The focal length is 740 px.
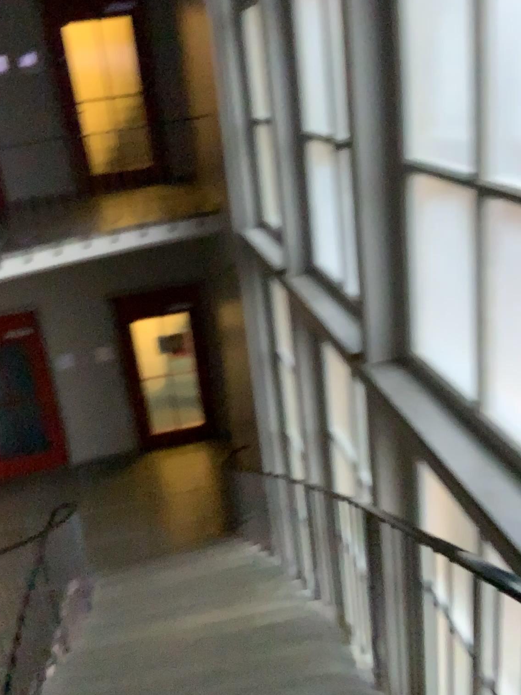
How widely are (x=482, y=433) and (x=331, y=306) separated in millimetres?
1410

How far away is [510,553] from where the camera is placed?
85.0 inches

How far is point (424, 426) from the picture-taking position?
9.19ft

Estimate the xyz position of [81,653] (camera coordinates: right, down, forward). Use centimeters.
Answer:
(-106, 181, 436)

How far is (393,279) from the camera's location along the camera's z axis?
3.19 m

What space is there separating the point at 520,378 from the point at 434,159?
42.4 inches

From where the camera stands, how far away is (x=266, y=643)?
3.99m

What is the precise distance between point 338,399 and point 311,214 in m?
1.51

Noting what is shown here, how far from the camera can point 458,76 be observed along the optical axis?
2.76 m

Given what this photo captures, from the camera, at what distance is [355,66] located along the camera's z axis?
2.99m

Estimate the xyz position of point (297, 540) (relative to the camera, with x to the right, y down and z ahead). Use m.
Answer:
(0.24, 1.27, 4.90)

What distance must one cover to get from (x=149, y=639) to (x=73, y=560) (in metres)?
0.74

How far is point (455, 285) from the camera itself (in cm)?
262

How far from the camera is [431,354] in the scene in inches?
124

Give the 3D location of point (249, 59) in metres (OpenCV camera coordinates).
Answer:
(-0.07, -1.81, 4.61)

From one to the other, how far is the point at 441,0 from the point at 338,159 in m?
1.62

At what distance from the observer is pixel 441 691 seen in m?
3.61
